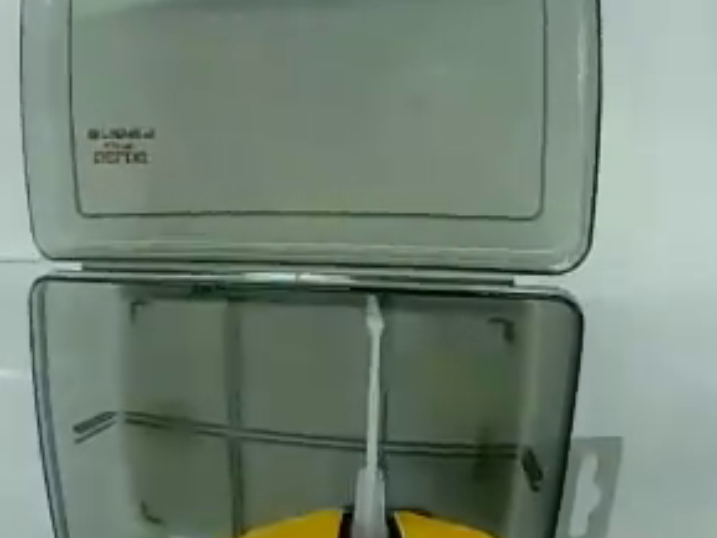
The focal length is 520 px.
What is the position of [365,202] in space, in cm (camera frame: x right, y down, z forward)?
(0.2, -1.7, 13.3)

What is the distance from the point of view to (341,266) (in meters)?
0.138

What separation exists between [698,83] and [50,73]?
22.3 centimetres

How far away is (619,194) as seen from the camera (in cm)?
16.3

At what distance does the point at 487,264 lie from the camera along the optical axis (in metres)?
0.130

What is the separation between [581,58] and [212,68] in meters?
0.096

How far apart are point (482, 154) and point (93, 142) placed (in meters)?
0.111

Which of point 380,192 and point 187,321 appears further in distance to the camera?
point 187,321

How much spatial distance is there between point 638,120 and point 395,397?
0.425 ft

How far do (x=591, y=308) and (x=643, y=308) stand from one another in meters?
0.020

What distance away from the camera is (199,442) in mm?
180

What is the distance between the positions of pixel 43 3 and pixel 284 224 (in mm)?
105

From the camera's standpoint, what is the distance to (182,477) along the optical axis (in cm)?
18.1

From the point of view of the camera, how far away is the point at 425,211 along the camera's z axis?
131mm

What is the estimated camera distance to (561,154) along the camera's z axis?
0.404 ft

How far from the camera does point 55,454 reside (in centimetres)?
14.6

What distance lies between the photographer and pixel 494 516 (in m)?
0.167

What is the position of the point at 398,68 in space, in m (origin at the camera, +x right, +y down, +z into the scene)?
(0.010, -0.050, 0.124)

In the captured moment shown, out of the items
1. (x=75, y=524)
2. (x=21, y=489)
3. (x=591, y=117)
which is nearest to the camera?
(x=591, y=117)

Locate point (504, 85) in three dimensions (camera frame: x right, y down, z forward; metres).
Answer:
(0.036, -0.046, 0.121)

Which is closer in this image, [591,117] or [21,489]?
[591,117]

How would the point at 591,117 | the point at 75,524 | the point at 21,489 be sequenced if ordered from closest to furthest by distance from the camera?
the point at 591,117, the point at 75,524, the point at 21,489

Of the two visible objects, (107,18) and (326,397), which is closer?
(107,18)
